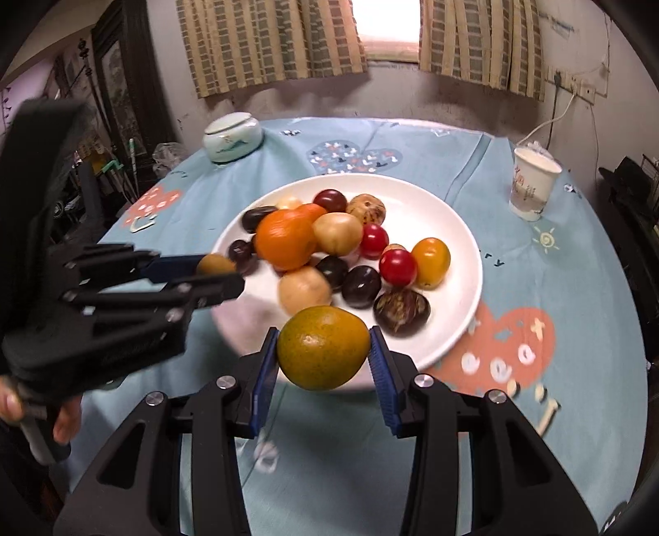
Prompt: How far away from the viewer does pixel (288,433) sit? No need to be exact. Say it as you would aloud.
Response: fifteen centimetres

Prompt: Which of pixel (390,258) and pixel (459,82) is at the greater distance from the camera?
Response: pixel (459,82)

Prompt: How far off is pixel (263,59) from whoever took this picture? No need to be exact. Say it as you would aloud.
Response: seventy-three centimetres

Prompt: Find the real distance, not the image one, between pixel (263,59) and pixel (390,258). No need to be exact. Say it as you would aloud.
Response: one hundred three centimetres

